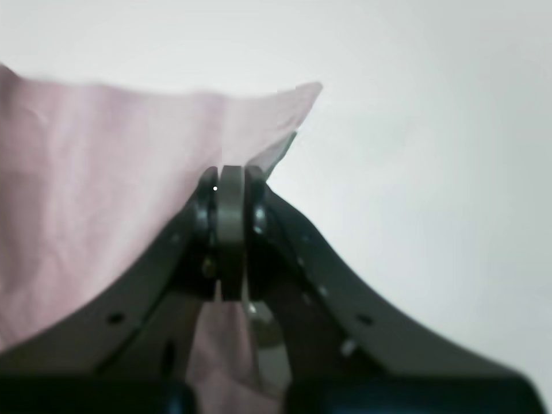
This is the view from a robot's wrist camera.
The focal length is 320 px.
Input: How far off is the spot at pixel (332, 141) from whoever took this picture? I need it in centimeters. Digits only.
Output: 16.8
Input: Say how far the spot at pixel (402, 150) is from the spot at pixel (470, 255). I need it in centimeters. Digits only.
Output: 6.3
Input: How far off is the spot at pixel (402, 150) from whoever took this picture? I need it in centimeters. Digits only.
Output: 16.8
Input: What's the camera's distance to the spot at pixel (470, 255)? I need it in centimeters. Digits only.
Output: 16.3
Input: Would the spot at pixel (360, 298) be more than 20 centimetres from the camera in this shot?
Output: No
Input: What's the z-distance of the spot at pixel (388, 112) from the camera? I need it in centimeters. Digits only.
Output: 17.1
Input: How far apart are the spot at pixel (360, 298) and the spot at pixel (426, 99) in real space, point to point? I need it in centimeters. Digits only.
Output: 14.6
